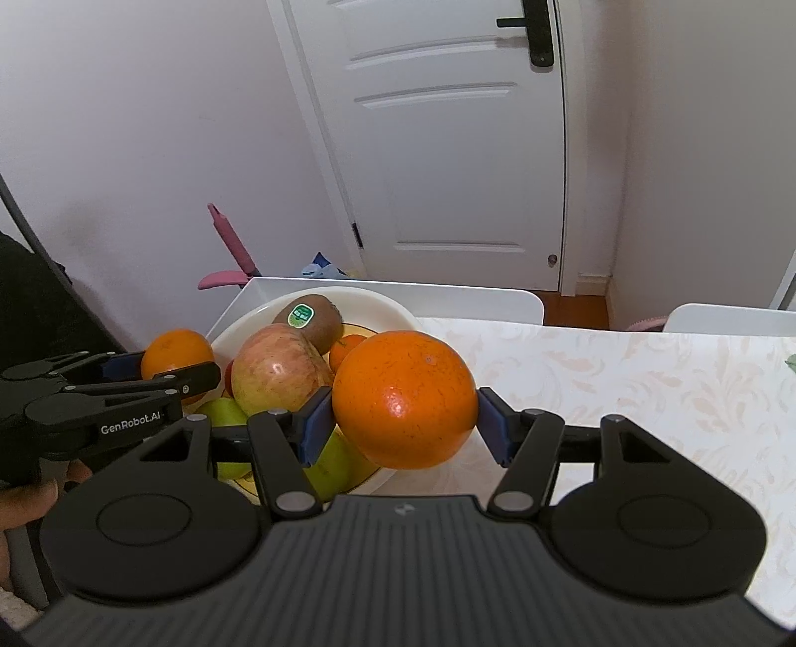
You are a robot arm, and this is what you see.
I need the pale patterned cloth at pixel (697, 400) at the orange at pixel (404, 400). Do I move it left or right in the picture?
Left.
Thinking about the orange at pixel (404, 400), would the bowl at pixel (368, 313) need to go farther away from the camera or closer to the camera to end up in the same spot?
Closer.
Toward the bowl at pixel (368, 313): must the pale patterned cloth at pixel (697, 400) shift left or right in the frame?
Left.
